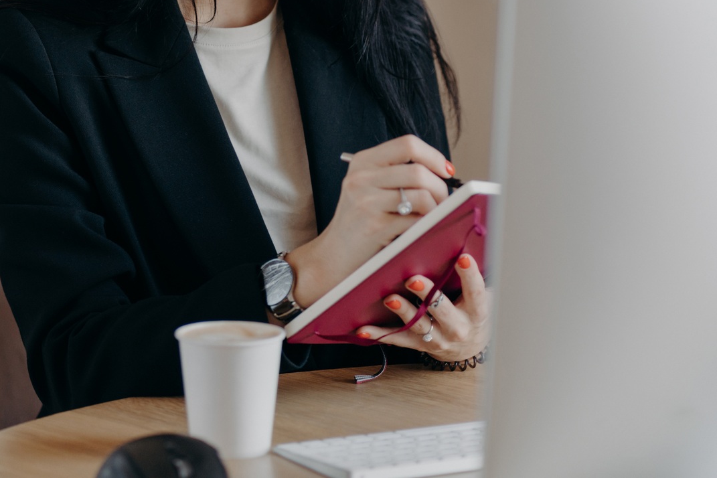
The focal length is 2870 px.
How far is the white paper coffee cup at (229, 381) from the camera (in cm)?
216.8
